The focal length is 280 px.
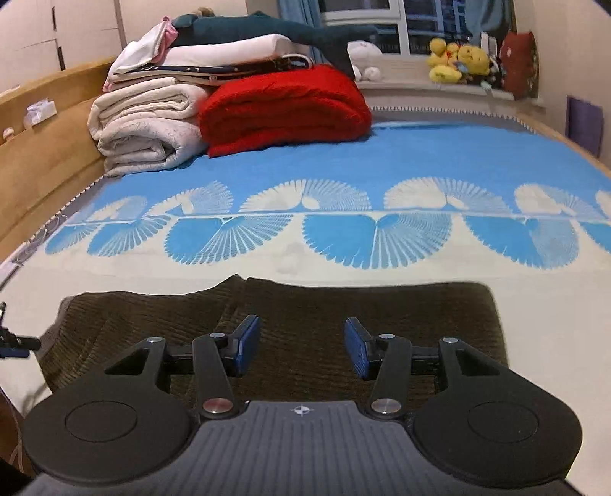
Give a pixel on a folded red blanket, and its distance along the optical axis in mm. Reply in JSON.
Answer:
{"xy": [283, 107], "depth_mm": 811}

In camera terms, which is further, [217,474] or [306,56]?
[306,56]

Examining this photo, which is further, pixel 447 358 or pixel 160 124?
pixel 160 124

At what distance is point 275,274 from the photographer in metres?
0.435

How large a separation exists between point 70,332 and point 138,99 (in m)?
0.997

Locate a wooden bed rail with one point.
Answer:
(46, 126)

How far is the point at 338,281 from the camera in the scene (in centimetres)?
40.3

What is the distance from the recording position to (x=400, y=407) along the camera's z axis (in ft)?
0.184

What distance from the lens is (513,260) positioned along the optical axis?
372mm

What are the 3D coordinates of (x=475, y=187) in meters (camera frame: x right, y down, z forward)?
(0.396, -0.160, 0.561)

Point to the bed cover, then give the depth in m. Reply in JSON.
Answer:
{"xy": [344, 172], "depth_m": 0.690}

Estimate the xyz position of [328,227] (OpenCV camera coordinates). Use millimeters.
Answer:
(44, -52, 511)

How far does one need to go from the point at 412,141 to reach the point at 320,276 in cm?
65.7

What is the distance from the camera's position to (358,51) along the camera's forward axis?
3.681 feet

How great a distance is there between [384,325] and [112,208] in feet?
2.987

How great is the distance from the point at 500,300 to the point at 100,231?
3.048 ft

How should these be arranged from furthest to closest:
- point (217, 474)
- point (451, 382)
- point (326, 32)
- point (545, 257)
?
point (326, 32) → point (545, 257) → point (451, 382) → point (217, 474)

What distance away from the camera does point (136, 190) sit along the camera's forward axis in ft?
2.825

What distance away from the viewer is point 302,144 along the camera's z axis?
0.912 meters

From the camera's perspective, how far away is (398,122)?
0.991 meters
